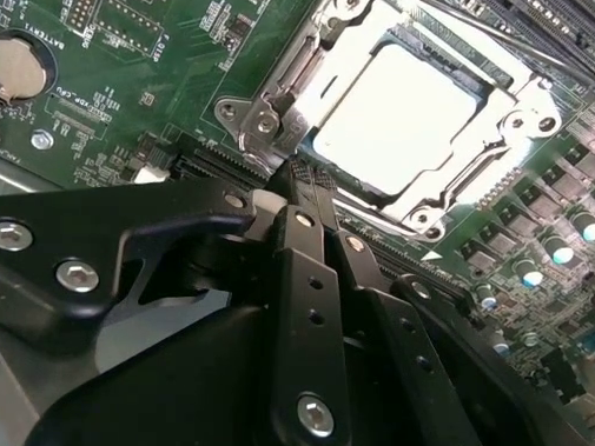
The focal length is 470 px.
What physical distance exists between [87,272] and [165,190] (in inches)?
1.30

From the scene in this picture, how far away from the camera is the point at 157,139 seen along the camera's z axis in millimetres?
164

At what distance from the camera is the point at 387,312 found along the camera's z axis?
3.76 inches

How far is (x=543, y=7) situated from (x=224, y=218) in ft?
0.379

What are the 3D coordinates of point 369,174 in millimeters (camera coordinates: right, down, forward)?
(25, -17, 166)

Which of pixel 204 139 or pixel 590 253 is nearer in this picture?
pixel 204 139

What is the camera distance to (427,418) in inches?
2.86

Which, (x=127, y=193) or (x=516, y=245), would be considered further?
(x=516, y=245)

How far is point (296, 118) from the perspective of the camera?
0.154 metres

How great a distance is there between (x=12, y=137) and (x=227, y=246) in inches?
4.35

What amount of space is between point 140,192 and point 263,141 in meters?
0.072

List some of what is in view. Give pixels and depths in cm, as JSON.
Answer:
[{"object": "cover", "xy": [288, 67], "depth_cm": 14.6}, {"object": "cpu", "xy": [394, 114], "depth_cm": 15.3}]

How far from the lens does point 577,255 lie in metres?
0.199

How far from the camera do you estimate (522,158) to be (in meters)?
0.171

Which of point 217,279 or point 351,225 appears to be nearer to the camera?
point 217,279

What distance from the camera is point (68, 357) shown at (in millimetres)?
68

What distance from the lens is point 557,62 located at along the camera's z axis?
5.96 inches

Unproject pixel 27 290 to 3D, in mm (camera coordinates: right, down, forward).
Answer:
(-37, 9, 62)
